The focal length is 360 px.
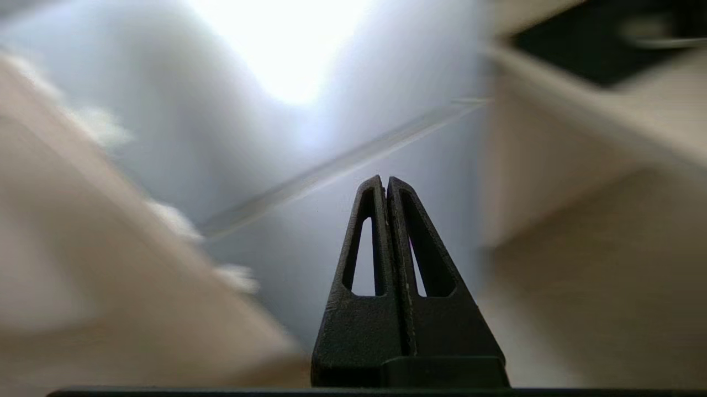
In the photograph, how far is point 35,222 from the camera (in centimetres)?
57.7

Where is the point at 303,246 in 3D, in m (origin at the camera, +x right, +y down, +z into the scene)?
(-0.109, 0.098, 0.739)

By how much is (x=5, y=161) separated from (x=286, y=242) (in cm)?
44.5

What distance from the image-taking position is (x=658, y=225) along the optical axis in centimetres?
127.9

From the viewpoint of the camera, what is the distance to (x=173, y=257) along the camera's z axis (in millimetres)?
732

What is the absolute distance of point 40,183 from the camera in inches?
21.37

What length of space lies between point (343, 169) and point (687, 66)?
1.862ft

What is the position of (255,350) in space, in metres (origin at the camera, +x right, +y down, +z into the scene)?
(-0.298, 0.450, 1.048)

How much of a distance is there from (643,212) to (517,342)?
73.0 centimetres

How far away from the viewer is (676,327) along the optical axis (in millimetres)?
1048

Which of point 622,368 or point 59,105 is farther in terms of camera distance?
point 622,368

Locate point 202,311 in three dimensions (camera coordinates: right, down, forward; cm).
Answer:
(-37.3, 27.4, 86.1)

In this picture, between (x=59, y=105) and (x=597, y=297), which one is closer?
(x=59, y=105)

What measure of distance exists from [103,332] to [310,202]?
0.562 m

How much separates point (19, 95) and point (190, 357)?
2.424 ft

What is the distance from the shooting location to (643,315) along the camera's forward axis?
109.2 cm

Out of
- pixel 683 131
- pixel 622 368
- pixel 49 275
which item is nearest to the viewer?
pixel 683 131

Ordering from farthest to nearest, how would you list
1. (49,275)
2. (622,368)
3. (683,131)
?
(622,368)
(49,275)
(683,131)

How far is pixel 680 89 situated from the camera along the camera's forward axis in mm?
512

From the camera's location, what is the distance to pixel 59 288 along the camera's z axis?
0.670 meters

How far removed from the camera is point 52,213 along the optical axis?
0.579 metres

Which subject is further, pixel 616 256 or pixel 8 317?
pixel 616 256

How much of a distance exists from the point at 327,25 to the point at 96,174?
1.434ft
